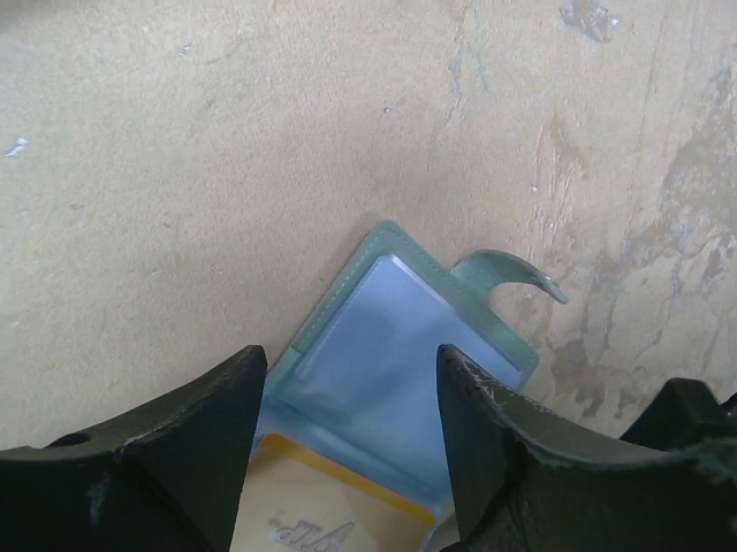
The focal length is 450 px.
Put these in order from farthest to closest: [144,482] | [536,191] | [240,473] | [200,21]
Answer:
[536,191] > [200,21] > [240,473] > [144,482]

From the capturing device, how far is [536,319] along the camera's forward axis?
21.1 centimetres

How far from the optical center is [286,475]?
155 mm

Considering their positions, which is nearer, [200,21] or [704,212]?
[200,21]

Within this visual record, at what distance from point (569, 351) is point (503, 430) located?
0.164m

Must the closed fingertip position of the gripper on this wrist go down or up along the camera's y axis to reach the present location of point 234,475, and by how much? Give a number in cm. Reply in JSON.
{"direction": "down", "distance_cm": 2.5}

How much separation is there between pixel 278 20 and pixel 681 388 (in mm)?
179

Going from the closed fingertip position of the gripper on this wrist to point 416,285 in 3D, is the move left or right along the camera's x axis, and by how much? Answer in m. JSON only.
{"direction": "right", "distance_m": 0.024}

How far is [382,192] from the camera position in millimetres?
171

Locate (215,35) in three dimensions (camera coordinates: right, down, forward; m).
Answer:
(-0.050, -0.078, 0.141)

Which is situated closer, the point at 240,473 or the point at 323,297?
the point at 240,473

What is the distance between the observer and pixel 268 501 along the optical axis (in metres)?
0.153

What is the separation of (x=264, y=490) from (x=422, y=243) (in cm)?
10.8

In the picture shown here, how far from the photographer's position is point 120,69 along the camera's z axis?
0.429 ft

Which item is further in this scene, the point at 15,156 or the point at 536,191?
the point at 536,191

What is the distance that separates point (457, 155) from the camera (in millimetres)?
183

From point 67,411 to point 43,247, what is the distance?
50 mm

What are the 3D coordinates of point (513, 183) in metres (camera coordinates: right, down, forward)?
(0.061, -0.043, 0.197)

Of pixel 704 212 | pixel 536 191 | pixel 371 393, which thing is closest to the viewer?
pixel 371 393

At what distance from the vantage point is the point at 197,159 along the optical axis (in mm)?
142

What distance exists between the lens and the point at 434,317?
17.6 centimetres

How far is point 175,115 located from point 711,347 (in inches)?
12.54

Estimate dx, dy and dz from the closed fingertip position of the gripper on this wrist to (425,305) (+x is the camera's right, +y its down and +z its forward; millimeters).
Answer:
(28, -15, 25)

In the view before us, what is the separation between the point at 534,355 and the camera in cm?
20.9

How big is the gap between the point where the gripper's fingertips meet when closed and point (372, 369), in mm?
22

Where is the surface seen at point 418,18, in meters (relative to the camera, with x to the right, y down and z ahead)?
(0.017, -0.100, 0.170)

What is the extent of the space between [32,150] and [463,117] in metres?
0.148
